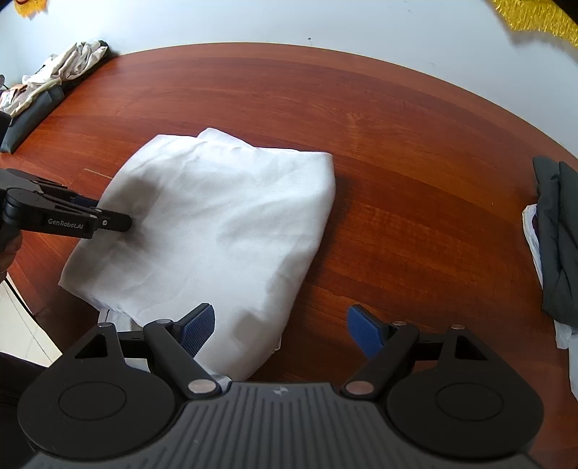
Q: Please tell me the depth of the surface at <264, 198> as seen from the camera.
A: Around 24.5 cm.
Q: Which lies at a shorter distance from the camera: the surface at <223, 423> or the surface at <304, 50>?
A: The surface at <223, 423>.
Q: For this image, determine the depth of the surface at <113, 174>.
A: The camera is 31.3 cm from the surface at <113, 174>.
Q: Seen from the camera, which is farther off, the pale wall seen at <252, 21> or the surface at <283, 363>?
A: My answer is the pale wall seen at <252, 21>.
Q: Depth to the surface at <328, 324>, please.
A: It's 20.8 cm away.
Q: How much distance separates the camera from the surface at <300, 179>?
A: 25.0 cm from the camera.
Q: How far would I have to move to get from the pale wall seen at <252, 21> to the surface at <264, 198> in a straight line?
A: That's roughly 54.2 cm.
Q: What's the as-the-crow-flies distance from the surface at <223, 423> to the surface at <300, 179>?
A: Straight line: 23.0 cm.
